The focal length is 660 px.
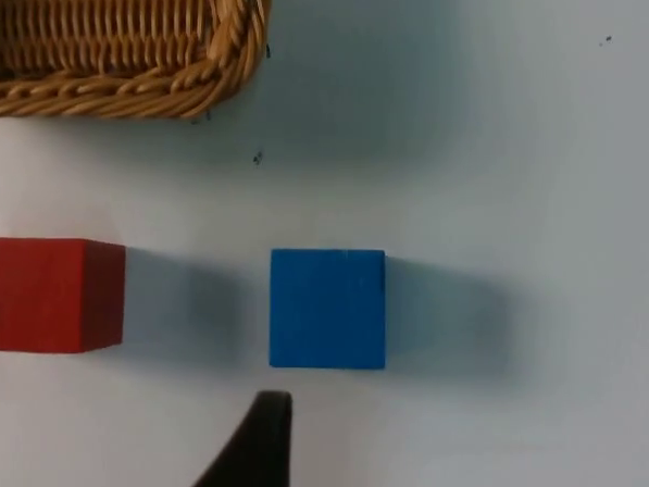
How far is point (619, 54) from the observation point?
331 mm

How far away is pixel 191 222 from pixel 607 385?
0.710ft

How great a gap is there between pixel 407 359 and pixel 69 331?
6.13 inches

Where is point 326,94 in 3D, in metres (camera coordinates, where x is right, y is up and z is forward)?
(0.001, 0.075, 0.337)

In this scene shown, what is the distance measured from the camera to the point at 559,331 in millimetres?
320

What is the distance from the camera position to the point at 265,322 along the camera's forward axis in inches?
12.92

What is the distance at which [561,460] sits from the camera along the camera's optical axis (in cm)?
31.5

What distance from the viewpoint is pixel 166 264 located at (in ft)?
1.094

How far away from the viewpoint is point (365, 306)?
277mm

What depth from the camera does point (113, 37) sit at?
1.092 ft

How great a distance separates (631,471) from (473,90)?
0.646ft

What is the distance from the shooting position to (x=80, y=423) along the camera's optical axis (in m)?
0.329

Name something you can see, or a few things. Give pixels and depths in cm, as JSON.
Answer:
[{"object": "blue cube", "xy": [328, 307], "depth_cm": 27.7}]

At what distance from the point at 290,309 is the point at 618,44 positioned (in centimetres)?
20.8

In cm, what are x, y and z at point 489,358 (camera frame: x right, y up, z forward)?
(8.0, -5.6, 32.1)
